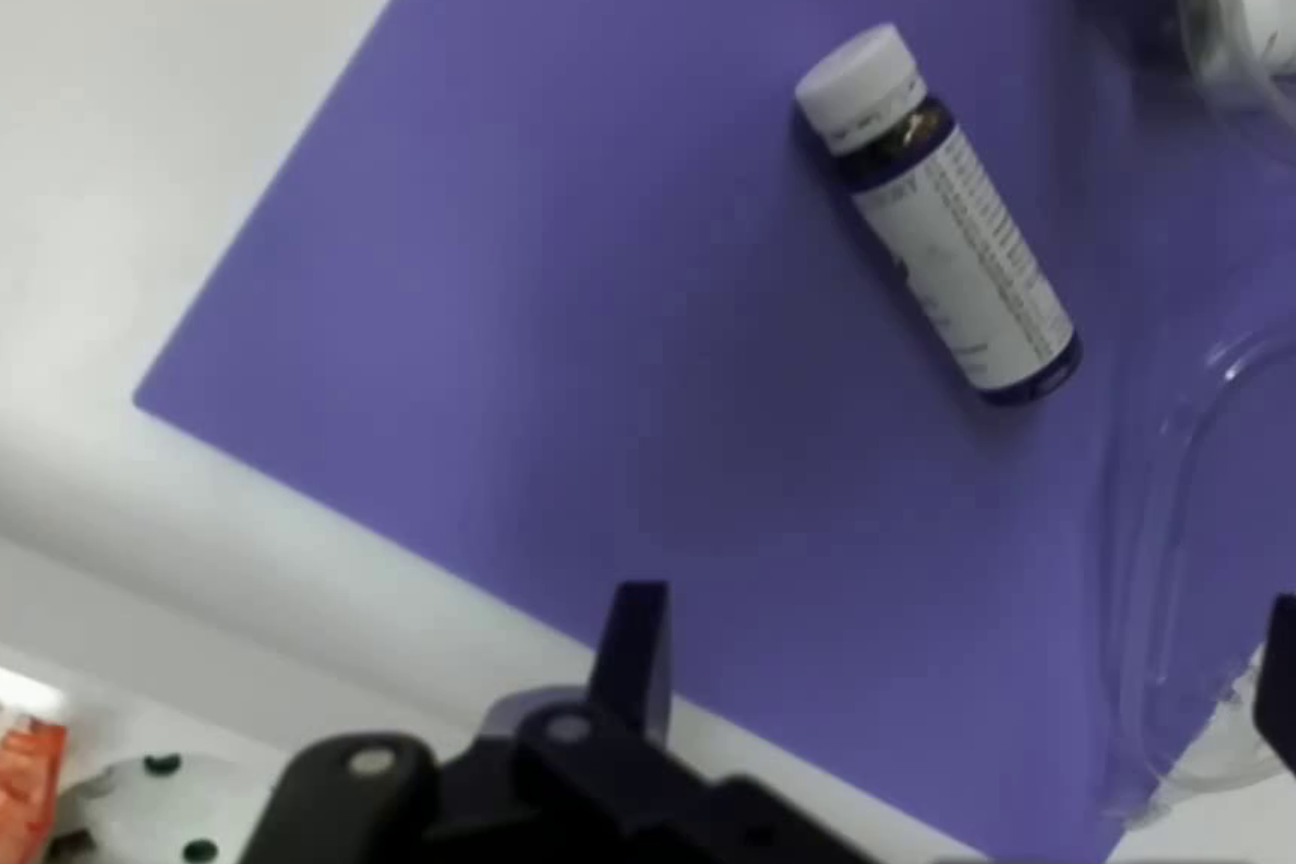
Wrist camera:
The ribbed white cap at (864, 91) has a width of 2.2cm.
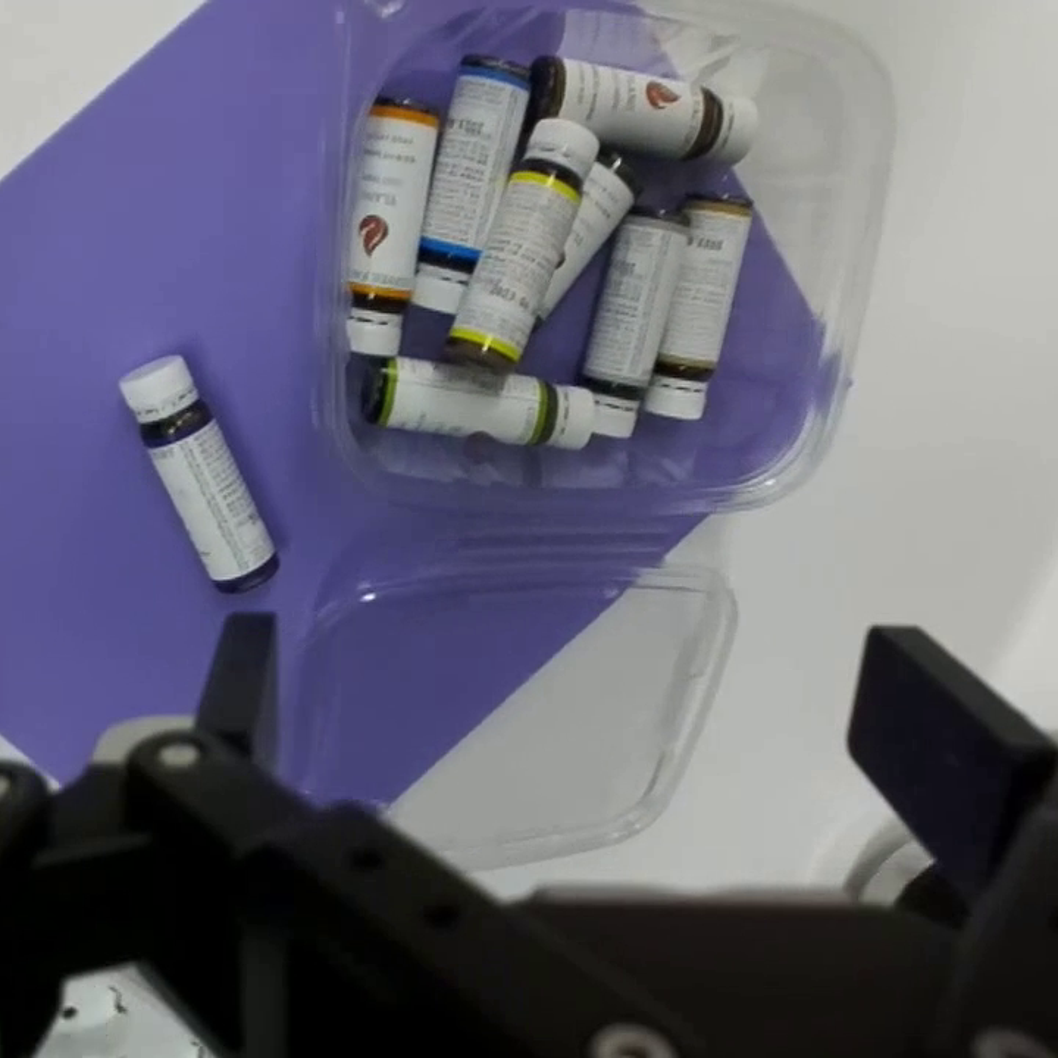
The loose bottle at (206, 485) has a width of 2.4cm.
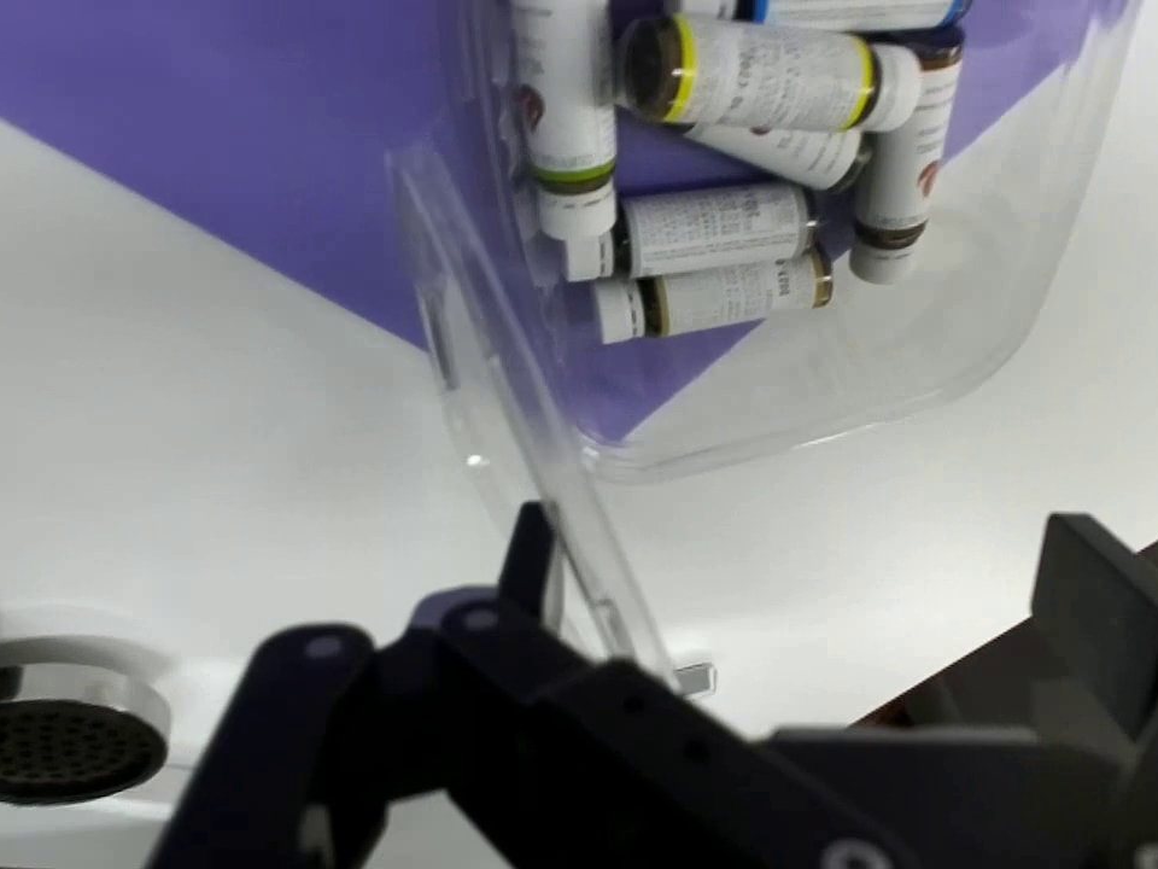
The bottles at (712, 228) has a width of 2.2cm.
